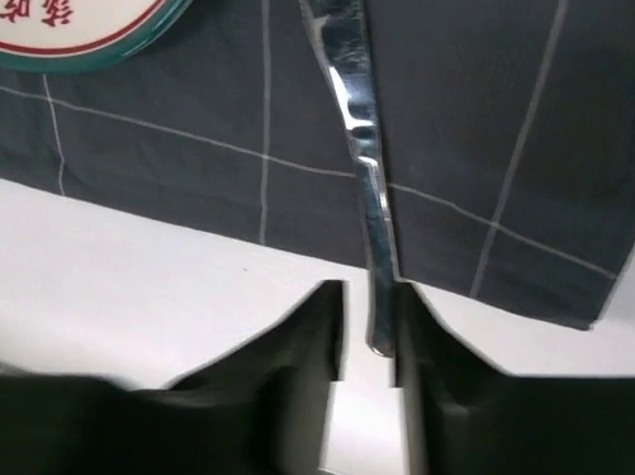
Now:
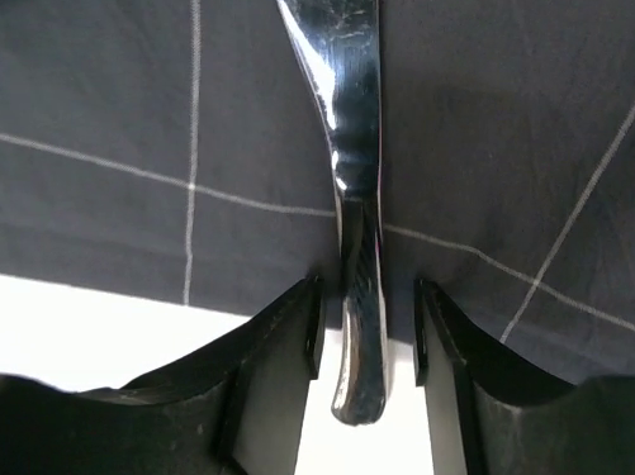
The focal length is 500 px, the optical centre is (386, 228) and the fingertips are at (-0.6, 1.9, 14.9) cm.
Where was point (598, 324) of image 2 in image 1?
[539, 254]
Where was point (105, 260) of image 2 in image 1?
[214, 209]
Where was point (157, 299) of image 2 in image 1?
[244, 240]
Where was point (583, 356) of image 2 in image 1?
[531, 282]
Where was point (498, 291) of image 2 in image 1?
[469, 233]
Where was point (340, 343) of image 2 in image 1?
[366, 279]
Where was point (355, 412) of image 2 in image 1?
[377, 346]
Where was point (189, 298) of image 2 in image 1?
[264, 239]
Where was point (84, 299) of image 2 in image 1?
[200, 240]
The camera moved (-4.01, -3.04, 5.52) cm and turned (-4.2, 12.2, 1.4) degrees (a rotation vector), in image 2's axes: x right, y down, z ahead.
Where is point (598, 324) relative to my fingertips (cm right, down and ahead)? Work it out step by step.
In image 1: (539, 254)
Lens distortion: small
With the camera's turn undone = (539, 254) rotated by (4.2, -12.2, -1.4) degrees = (428, 215)
Disparity in x = 428 - 598 = -170 px
Pixels from centre = 428 - 386 = 42 px
Depth = (focal length * move right - pixels from centre * move ahead) / disparity = (500 * (-4.01) - 42 * 5.52) / (-170) = (-2005 - 231.84) / (-170) = -2236.84 / (-170) = 13.2 cm
Right of the camera = (x - centre x) * depth / focal length = (598 - 386) * 13.2 / 500 = 5.6 cm
Down from the camera = (y - centre y) * depth / focal length = (324 - 228) * 13.2 / 500 = 2.5 cm
From the fingertips = (right, down, depth) - fingertips = (5.6, 2.5, 13.2) - (-0.6, 1.9, 14.9) = (6.2, 0.6, -1.7) cm
Would closing now pinch that exact spot? no
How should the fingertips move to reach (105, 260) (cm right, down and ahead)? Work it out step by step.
In image 1: (214, 209)
Lens distortion: small
With the camera's turn undone = (214, 209) rotated by (4.2, -12.2, -1.4) degrees = (81, 174)
Disparity in y = 174 - 260 = -86 px
Pixels from centre = 174 - 228 = -54 px
Depth = (focal length * move down - pixels from centre * move ahead) / disparity = (500 * (-3.04) - (-54) * 5.52) / (-86) = (-1520 - (-298.08)) / (-86) = -1221.92 / (-86) = 14.2 cm
Right of the camera = (x - centre x) * depth / focal length = (105 - 386) * 14.2 / 500 = -8.0 cm
Down from the camera = (y - centre y) * depth / focal length = (260 - 228) * 14.2 / 500 = 0.9 cm
From the fingertips = (right, down, depth) - fingertips = (-8.0, 0.9, 14.2) - (-0.6, 1.9, 14.9) = (-7.4, -1.0, -0.7) cm
Would closing now pinch that exact spot? no
